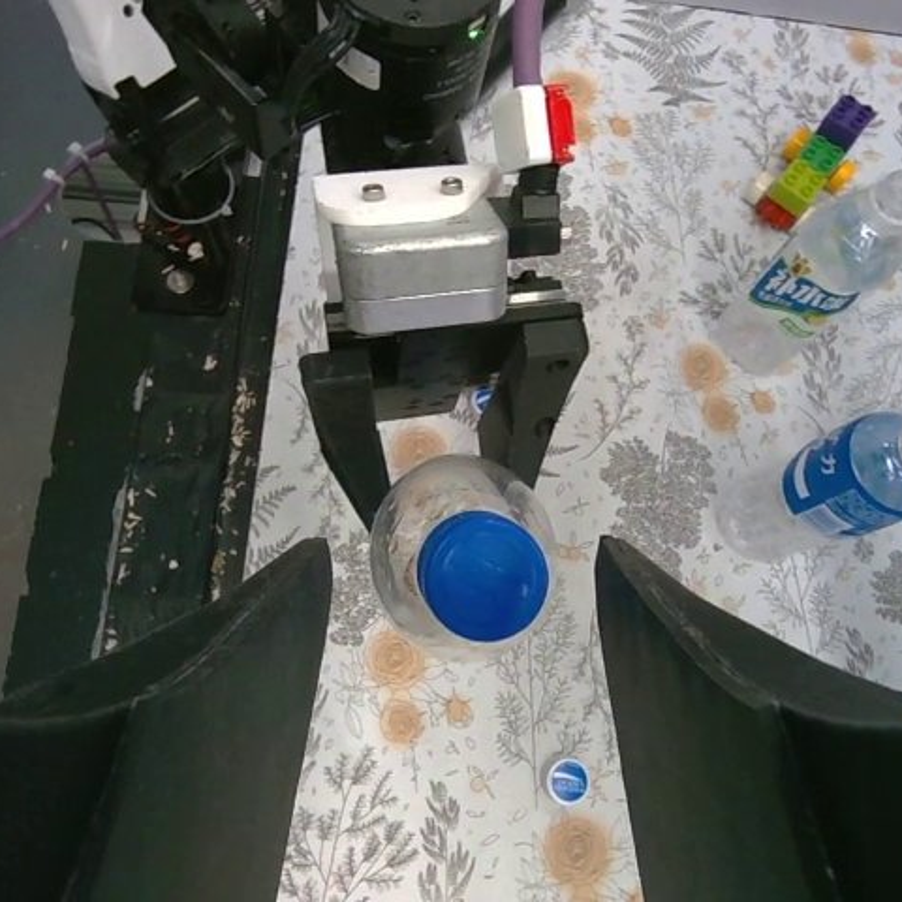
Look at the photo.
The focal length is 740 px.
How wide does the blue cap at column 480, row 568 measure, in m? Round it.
My estimate is 0.03 m.

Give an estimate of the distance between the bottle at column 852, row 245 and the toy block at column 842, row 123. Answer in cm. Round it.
21 cm or so.

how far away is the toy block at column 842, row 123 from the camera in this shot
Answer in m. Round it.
It's about 0.59 m away.

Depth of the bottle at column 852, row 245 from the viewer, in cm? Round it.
About 45 cm from the camera.

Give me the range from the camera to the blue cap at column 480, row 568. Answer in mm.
Roughly 172 mm from the viewpoint.

